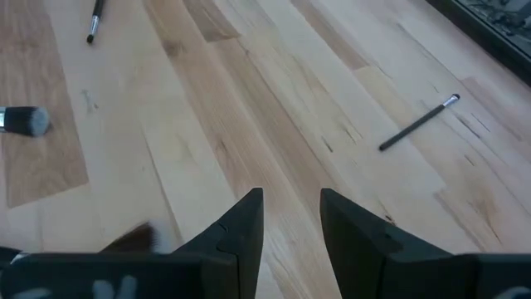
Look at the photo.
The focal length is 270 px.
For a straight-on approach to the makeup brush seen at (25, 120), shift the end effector 180 mm to the left and 9 mm up.
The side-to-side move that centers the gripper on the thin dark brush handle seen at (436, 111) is 167 mm to the right.
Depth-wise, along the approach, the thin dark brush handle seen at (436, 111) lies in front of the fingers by 182 mm.
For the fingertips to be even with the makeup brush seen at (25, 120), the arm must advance 87 mm.
